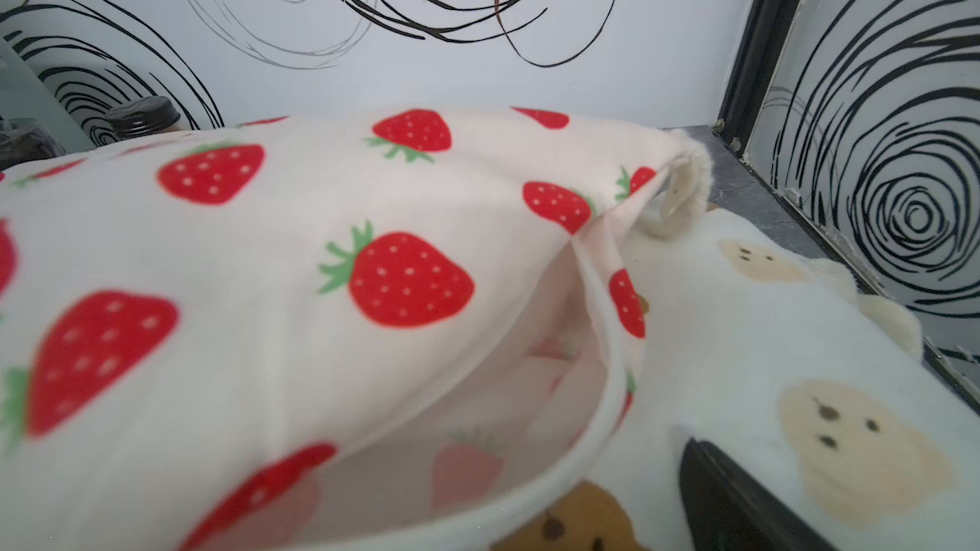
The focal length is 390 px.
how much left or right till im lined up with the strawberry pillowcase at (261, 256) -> Left: 44mm
